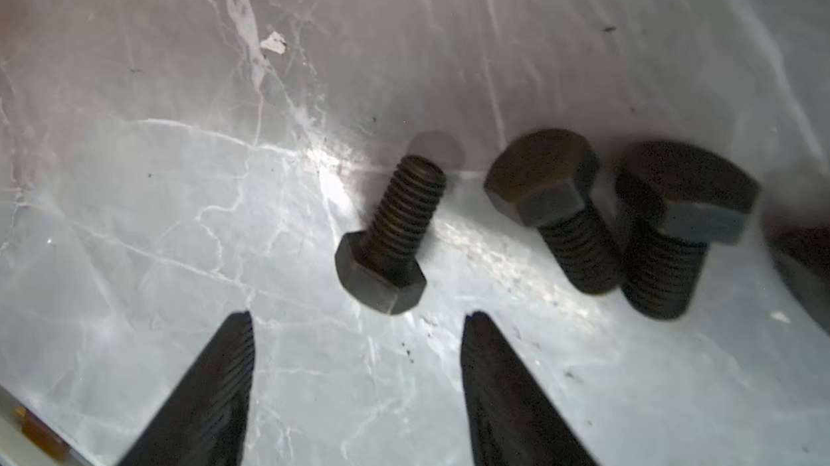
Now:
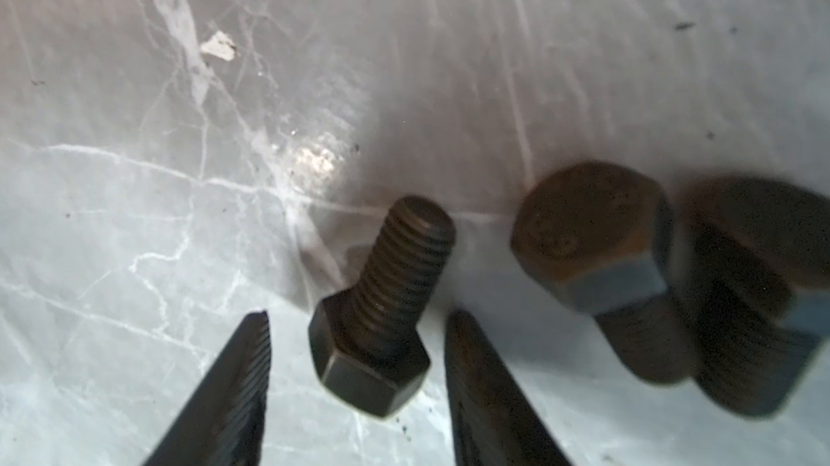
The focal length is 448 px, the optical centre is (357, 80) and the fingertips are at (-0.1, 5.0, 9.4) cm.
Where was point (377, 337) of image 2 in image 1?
[387, 257]
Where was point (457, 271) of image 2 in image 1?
[449, 216]
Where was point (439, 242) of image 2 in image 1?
[433, 185]
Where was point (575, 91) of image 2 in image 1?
[533, 77]
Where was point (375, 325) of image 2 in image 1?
[385, 247]
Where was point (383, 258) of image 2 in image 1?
[392, 198]
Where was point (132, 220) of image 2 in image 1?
[200, 179]
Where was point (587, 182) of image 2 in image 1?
[538, 140]
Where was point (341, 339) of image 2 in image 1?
[360, 257]
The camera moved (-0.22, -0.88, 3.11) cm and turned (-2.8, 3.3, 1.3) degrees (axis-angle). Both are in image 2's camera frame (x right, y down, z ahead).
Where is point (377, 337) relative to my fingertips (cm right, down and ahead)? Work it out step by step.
Match in image 1: (387, 257)
Lens distortion: small
With the camera's turn undone = (387, 257) rotated by (2.8, -3.3, -1.3) degrees = (365, 231)
Shift in y = 231 − 337 = -106 px
Pixels from centre = 231 − 80 = 151 px
Depth = (focal length × move down − pixels from centre × move ahead) ÷ shift = (448 × (-0.88) − 151 × 3.11) ÷ (-106) = (-394.24 − 469.61) ÷ (-106) = -863.85 ÷ (-106) = 8.1 cm
Right of the camera ≈ 0.4 cm
Down from the camera ≈ 4.4 cm
From the fingertips = (right, down, depth) − fingertips = (0.4, 4.4, 8.1) − (-0.1, 5.0, 9.4) = (0.5, -0.6, -1.3) cm
Between the fingers? maybe
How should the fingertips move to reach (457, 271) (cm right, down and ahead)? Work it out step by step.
Match in image 1: (449, 216)
Lens distortion: small
With the camera's turn undone = (449, 216) rotated by (2.8, -3.3, -1.3) degrees = (424, 189)
Shift in y = 189 − 271 = -82 px
Pixels from centre = 189 − 80 = 109 px
Depth = (focal length × move down − pixels from centre × move ahead) ÷ shift = (448 × (-0.88) − 109 × 3.11) ÷ (-82) = (-394.24 − 338.99) ÷ (-82) = -733.23 ÷ (-82) = 8.9 cm
Right of the camera ≈ 2.0 cm
Down from the camera ≈ 3.6 cm
From the fingertips = (right, down, depth) − fingertips = (2.0, 3.6, 8.9) − (-0.1, 5.0, 9.4) = (2.1, -1.4, -0.5) cm
Between the fingers? maybe
